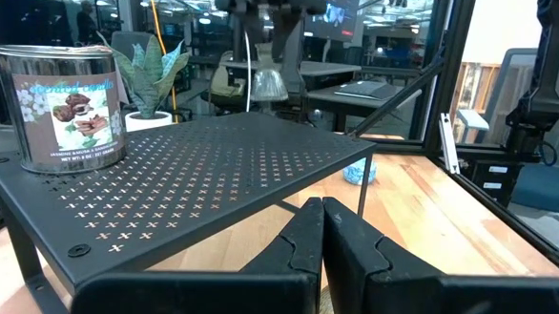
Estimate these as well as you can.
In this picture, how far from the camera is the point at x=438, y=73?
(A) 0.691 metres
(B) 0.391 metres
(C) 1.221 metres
(A) 0.691 metres

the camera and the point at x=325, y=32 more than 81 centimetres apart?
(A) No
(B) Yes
(B) Yes

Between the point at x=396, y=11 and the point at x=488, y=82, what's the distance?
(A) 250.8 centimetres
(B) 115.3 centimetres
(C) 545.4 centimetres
(B) 115.3 centimetres

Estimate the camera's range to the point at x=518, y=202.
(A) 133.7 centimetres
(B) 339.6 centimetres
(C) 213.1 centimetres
(A) 133.7 centimetres

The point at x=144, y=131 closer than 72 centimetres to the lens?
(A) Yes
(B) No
(A) Yes

